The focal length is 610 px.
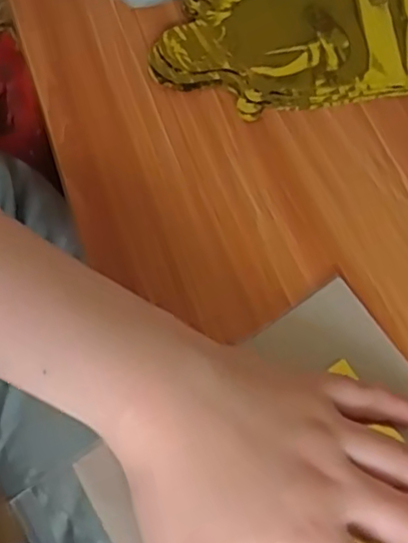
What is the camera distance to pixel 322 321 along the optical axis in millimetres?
332

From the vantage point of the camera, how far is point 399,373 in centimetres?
33.0

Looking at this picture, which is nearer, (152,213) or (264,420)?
(264,420)

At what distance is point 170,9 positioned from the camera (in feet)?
1.295

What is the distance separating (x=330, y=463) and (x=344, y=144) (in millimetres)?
183

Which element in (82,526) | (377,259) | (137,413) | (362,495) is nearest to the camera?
(137,413)

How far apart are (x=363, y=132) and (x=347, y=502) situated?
0.207 m

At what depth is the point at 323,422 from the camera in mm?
284

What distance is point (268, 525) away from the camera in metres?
0.264

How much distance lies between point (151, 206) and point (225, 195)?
0.141 ft

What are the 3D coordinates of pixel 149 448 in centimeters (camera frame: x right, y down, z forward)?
(-2.2, 6.7, 25.7)

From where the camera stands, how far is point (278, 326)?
32.6 cm

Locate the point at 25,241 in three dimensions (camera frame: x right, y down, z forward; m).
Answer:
(-0.083, -0.014, 0.281)

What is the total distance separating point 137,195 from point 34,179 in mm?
171

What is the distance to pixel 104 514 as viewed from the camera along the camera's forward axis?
289 millimetres

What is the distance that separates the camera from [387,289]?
346mm

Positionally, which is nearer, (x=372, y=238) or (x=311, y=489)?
(x=311, y=489)

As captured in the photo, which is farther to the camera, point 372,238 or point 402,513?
point 372,238

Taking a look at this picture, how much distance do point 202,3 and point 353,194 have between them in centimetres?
16.5

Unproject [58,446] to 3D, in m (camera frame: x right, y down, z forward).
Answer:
(-0.099, 0.114, 0.439)

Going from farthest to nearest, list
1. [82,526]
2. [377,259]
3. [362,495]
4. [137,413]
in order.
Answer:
1. [82,526]
2. [377,259]
3. [362,495]
4. [137,413]

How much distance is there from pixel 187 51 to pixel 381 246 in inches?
6.65

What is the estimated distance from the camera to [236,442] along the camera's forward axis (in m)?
0.263
